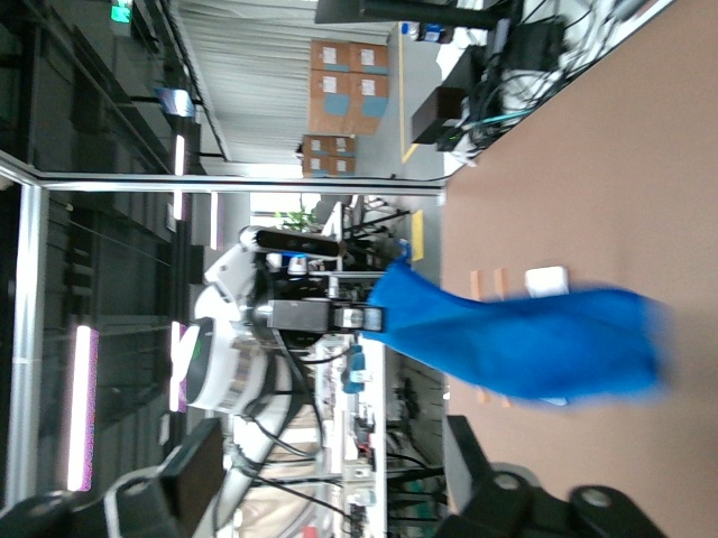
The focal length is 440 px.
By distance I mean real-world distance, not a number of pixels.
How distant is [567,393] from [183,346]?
34.3 centimetres

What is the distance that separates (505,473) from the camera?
0.110 metres

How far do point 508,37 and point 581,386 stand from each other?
0.787 metres

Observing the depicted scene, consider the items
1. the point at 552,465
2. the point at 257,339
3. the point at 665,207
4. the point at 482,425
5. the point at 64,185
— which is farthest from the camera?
the point at 64,185

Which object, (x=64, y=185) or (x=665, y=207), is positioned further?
(x=64, y=185)

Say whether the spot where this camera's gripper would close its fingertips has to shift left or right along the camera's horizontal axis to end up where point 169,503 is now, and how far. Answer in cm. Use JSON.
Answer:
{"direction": "left", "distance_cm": 3.9}

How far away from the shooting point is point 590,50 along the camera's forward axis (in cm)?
67.5

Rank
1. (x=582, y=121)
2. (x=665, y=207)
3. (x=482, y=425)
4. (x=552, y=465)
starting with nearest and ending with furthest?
(x=665, y=207)
(x=582, y=121)
(x=552, y=465)
(x=482, y=425)

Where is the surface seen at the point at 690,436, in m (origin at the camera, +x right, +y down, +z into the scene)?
(0.375, 0.189, 0.491)

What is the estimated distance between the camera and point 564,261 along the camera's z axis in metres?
0.712

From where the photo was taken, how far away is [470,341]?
334 millimetres

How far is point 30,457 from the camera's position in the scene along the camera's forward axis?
1127mm

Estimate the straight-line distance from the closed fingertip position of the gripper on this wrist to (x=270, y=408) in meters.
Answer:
0.311

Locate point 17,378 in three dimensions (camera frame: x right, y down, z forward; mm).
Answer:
(-892, 279, 1115)

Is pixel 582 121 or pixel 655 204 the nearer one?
pixel 655 204

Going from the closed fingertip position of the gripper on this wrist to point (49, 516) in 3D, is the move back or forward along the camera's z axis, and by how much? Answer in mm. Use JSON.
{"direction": "back", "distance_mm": 67}

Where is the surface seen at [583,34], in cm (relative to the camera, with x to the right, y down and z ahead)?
(35.8, -38.2, 69.2)

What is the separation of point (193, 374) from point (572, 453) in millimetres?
591

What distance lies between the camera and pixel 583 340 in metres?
0.311

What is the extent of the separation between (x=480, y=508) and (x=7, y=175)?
128.8 centimetres

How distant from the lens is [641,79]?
0.572 metres

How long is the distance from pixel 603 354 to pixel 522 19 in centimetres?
80.2

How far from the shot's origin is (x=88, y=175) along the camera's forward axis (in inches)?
44.66

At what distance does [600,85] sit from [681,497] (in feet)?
1.834

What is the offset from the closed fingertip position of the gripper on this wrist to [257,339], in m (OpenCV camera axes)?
(-0.090, 0.006, 0.256)

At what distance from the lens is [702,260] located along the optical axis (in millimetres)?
481

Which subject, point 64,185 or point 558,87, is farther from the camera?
point 64,185
